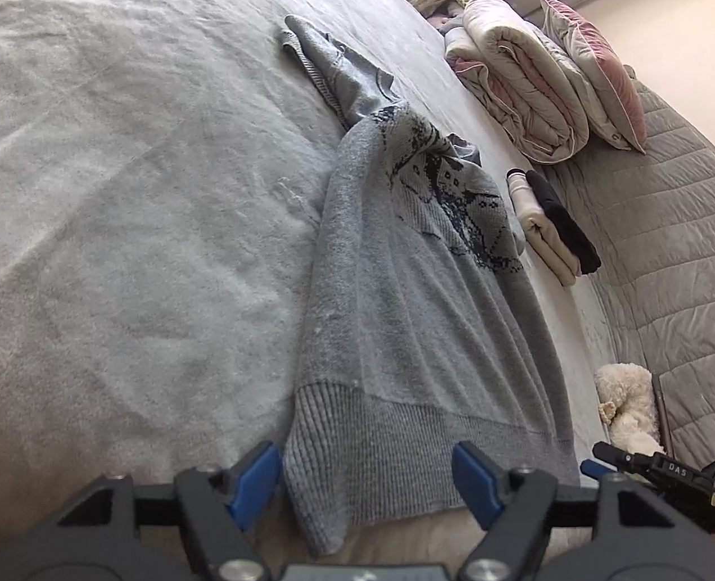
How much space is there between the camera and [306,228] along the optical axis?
229 millimetres

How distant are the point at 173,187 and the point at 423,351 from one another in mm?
170

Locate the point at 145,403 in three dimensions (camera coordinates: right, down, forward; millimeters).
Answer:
(-69, 35, 120)

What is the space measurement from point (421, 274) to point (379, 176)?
78 mm

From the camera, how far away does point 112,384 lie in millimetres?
115

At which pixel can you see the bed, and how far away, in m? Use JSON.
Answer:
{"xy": [89, 179], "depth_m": 0.141}

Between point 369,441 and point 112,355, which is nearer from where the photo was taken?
point 112,355

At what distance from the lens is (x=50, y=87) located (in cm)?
13.9

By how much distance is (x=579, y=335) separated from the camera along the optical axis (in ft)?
2.23

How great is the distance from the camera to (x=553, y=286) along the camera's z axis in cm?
67.4

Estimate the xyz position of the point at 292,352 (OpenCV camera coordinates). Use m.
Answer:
(-0.029, 0.027, 0.181)

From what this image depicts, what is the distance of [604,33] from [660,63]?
0.50m

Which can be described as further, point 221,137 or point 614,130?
point 614,130

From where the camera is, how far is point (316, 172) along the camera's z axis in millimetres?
264

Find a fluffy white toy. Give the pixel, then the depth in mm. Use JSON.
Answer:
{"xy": [628, 398], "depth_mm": 632}

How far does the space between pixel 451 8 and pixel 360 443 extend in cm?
233.7

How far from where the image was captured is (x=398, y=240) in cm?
30.2

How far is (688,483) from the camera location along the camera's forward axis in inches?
10.09

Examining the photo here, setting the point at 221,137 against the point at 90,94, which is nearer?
the point at 90,94
